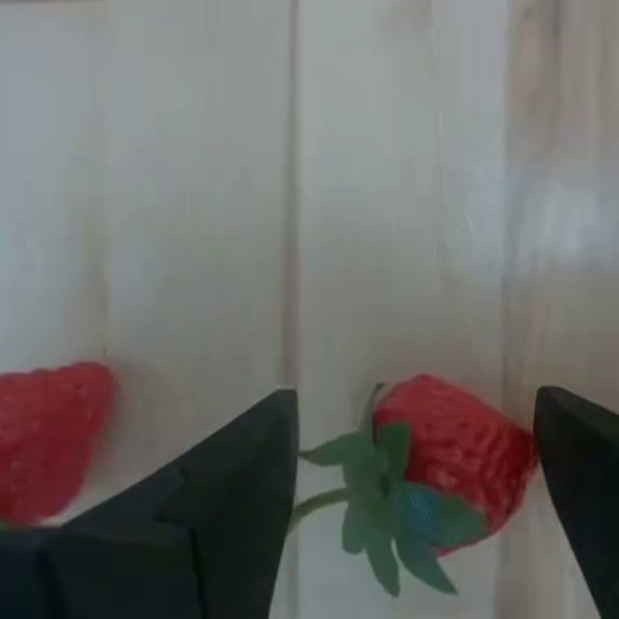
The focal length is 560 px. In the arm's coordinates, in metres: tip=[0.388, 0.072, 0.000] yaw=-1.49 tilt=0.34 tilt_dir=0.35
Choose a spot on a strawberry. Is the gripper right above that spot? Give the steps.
Strawberry: pixel (437, 461)
Going straight down, the gripper lands at: (419, 407)
Gap right in the picture ≈ 0.003 m
Gap up in the picture ≈ -0.008 m
Picture right, in the arm's axes = (cos(yaw), sin(yaw)) = (cos(-1.49), sin(-1.49)) = (0.081, -0.997)
Picture up, in the arm's axes = (-sin(yaw), cos(yaw)) = (0.997, 0.081)
Move = gap right * picture right + gap up * picture up = 0.003 * (0.081, -0.997) + (-0.008) * (0.997, 0.081) = (-0.008, -0.004) m
Goal = tip + move = (0.388, 0.072) + (-0.008, -0.004) = (0.380, 0.068) m
Distance to move = sqrt((-0.008)^2 + (-0.004)^2) = 0.009 m
Lined up (within 0.02 m)? 0.009 < 0.02, so yes
